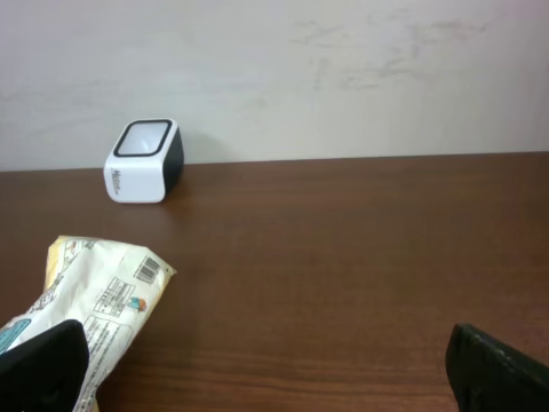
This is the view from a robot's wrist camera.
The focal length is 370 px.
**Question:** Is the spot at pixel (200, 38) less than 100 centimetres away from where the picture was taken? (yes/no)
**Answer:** Yes.

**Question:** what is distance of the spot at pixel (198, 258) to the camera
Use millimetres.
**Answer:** 412 millimetres.

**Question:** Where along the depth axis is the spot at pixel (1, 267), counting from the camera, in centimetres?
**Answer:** 42.4 centimetres.

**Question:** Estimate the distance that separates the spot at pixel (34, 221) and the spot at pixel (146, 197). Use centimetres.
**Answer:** 16.2 centimetres.

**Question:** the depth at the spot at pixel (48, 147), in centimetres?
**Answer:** 66.2 centimetres.

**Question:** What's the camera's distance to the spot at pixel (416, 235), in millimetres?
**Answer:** 418 millimetres.

